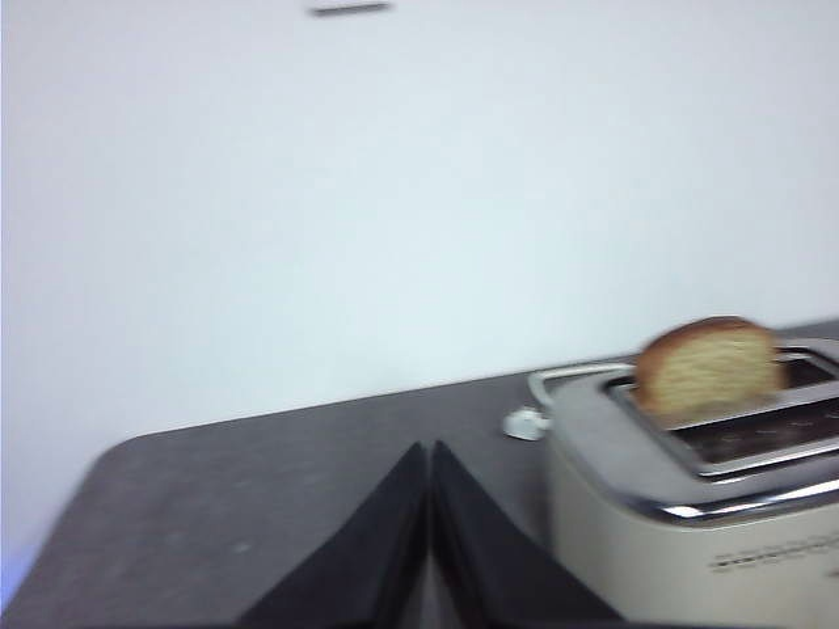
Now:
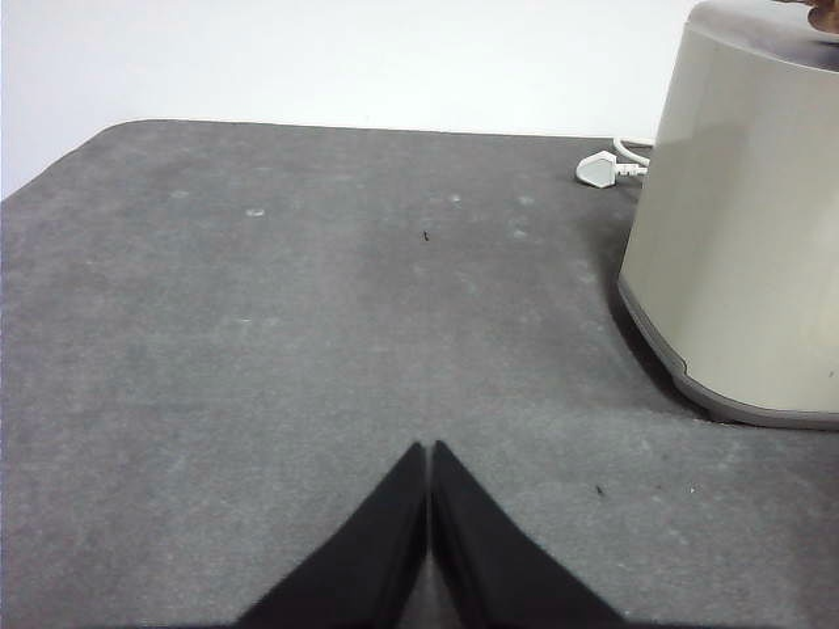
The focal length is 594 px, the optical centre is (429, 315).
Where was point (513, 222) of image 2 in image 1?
hidden
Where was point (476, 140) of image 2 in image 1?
[419, 399]
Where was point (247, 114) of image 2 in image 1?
[218, 417]
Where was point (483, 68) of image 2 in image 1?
[412, 341]
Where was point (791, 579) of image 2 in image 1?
out of view
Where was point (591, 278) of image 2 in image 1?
hidden
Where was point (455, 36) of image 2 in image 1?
[384, 323]
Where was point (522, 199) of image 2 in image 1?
hidden
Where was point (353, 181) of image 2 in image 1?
[320, 481]
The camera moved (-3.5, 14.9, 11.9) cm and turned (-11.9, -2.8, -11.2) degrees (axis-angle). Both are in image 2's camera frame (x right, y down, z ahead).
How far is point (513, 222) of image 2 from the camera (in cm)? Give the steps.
In image 1: hidden, so can't triangulate
Estimated depth ≈ 51.0 cm
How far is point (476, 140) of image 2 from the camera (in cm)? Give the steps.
In image 1: (419, 399)
Lens distortion: small
With the camera's turn undone = (419, 399) rotated by (11.9, 2.8, 11.2) degrees = (444, 275)
Parallax in y = 275 − 140 = 135 px
Pixels from centre = 275 − 315 = -40 px
Depth = (focal length × move down − pixels from centre × move ahead) ÷ parallax = (594 × 14.9 − (-40) × 11.9) ÷ 135 = (8850.6 − (-476)) ÷ 135 = 9326.6 ÷ 135 = 69.1 cm
